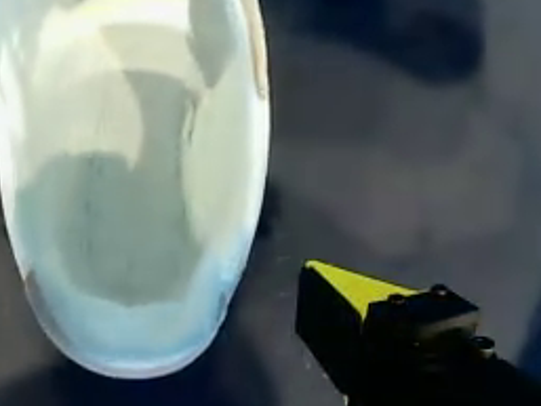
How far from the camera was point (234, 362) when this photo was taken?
0.239 metres

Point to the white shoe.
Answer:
(118, 196)

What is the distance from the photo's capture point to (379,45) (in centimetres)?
24.2

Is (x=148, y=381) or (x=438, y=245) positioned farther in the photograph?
(x=438, y=245)

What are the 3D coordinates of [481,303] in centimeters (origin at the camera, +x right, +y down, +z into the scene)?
(15.5, 7.9, 29.4)

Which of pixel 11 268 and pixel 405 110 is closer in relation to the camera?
pixel 11 268

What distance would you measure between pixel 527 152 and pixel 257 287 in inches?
8.60

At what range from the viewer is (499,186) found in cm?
28.5

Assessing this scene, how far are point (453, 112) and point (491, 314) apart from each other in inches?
6.02

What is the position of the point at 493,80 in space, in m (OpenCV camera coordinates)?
(0.159, -0.072, 0.274)

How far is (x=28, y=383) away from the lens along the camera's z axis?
8.12 inches

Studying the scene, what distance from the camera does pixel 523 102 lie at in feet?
0.940

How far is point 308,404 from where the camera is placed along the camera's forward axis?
25.9 cm

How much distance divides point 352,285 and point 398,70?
184 millimetres

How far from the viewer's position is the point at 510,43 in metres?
0.278

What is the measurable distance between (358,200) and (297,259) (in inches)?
1.83

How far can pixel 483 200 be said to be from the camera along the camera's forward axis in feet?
0.921

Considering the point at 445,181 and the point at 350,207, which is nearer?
the point at 350,207
